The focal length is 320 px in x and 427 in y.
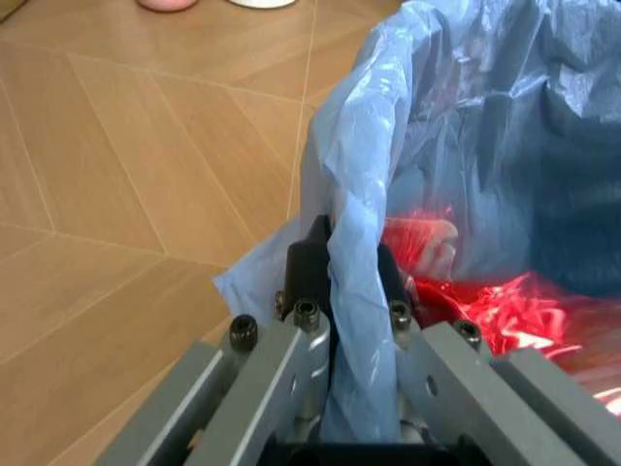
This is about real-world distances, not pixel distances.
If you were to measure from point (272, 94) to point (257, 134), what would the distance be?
4.75 inches

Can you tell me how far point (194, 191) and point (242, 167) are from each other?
4.18 inches

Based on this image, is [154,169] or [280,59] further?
[280,59]

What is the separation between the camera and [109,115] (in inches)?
27.29

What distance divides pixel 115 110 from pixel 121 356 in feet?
1.474

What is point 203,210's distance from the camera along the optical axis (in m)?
0.608

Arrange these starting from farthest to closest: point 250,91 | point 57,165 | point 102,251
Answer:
point 250,91, point 57,165, point 102,251

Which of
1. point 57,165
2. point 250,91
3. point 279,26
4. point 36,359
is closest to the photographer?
point 36,359

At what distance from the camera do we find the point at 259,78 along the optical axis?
0.822 meters

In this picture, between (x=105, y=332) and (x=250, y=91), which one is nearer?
(x=105, y=332)

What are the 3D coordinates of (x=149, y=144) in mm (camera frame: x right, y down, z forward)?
(-343, -146, 670)

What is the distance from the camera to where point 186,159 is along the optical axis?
0.662 meters

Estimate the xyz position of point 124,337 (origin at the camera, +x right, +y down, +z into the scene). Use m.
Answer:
(-0.286, 0.118, 0.481)

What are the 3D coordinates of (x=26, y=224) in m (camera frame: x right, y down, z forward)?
(-0.498, -0.014, 0.546)

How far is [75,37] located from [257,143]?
0.551 metres

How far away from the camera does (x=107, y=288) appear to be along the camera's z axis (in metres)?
0.513

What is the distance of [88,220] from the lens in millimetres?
565

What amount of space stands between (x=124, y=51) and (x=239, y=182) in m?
0.457

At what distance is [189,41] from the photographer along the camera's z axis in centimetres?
86.3

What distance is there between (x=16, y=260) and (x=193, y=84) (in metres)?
0.452

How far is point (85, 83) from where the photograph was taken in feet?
2.403

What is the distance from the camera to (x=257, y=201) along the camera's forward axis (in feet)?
2.081

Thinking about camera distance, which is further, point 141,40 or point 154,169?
point 141,40
